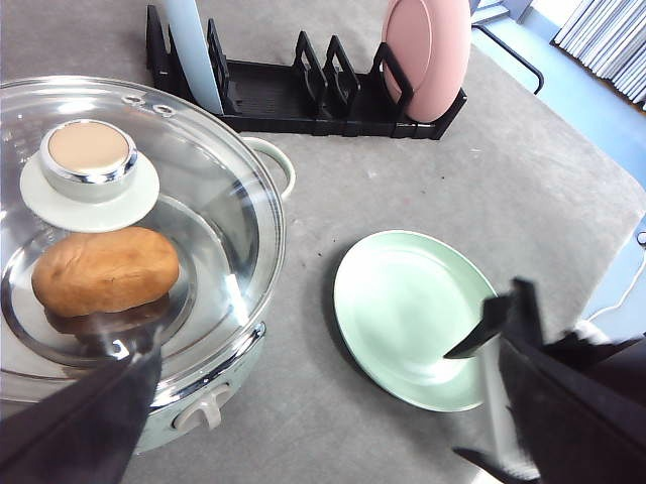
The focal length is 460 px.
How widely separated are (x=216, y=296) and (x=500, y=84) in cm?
73.8

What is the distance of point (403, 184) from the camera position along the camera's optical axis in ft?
2.045

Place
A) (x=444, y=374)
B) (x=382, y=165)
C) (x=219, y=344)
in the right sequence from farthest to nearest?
(x=382, y=165) > (x=444, y=374) > (x=219, y=344)

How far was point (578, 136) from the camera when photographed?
869 millimetres

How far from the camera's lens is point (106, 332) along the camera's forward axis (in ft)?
1.144

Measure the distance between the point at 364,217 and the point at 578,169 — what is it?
1.511 feet

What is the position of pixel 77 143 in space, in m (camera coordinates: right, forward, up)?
(-0.139, 0.247, 0.052)

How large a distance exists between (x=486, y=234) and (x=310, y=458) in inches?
14.86

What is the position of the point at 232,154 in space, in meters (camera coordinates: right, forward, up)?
(-0.082, 0.366, 0.069)

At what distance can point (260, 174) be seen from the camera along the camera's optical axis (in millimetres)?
361

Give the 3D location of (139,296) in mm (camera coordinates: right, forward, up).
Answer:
(-143, 335, -41)

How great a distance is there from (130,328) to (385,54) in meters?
0.510

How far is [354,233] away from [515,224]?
0.258 metres

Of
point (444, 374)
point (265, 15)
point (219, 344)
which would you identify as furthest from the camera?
point (265, 15)

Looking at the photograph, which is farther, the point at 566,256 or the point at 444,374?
the point at 566,256

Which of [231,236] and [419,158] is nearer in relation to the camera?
[231,236]

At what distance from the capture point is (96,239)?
316 millimetres

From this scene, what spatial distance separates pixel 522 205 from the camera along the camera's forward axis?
686 mm

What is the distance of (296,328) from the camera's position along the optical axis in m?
0.446

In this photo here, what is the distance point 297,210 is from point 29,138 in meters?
0.271

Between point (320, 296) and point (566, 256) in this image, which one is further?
point (566, 256)

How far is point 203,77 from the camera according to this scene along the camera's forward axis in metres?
0.458

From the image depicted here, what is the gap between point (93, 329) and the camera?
34.5 centimetres
